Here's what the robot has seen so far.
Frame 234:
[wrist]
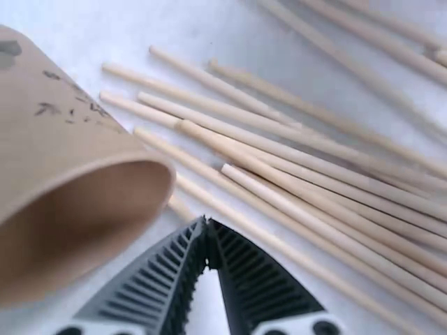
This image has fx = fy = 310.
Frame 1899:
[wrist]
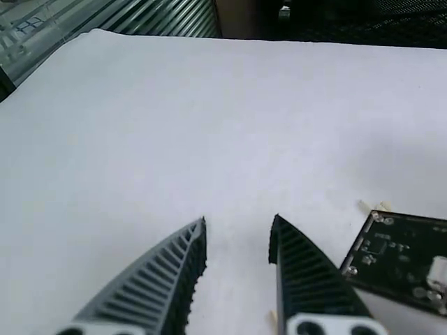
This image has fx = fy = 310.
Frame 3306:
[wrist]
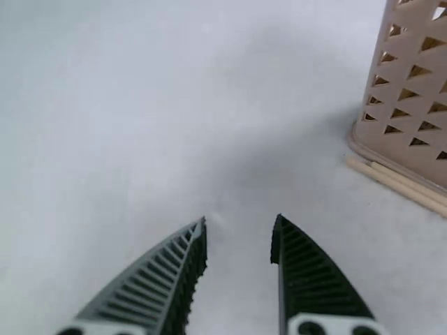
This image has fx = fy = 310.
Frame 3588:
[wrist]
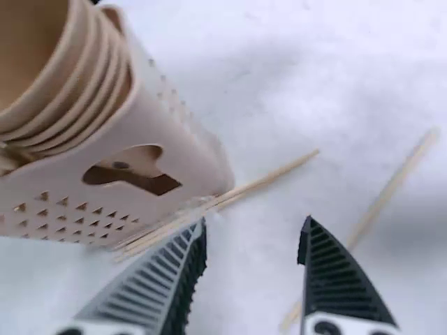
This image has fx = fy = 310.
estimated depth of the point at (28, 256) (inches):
14
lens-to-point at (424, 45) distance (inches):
10
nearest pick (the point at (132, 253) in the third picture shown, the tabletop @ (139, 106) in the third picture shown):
point at (132, 253) in the third picture shown
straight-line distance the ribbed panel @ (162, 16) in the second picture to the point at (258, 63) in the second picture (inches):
21
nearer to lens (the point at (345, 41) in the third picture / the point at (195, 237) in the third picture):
point at (195, 237) in the third picture
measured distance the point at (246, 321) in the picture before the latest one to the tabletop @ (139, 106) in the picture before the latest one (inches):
8
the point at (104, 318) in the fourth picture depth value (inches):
3
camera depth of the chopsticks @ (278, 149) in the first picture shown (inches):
6
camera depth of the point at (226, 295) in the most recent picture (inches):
10
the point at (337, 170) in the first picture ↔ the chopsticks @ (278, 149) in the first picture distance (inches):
1
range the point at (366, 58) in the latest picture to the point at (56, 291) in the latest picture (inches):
15
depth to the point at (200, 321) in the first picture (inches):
5
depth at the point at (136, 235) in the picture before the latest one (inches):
9
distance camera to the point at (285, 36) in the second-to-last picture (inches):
11
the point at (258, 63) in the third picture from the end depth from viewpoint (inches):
17
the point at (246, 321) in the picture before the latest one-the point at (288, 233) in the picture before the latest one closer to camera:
point at (288, 233) in the picture before the latest one
